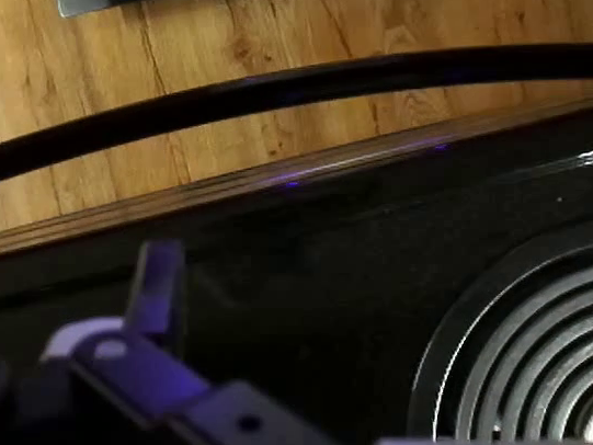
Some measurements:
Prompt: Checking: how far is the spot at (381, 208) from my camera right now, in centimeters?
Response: 41.7

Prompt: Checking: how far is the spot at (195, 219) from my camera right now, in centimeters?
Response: 40.9

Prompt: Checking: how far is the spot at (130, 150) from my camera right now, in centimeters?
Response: 130.9

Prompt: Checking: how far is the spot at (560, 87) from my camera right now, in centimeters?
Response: 50.0

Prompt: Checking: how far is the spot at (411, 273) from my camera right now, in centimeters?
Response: 42.1

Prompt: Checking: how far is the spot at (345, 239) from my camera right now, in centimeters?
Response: 41.7

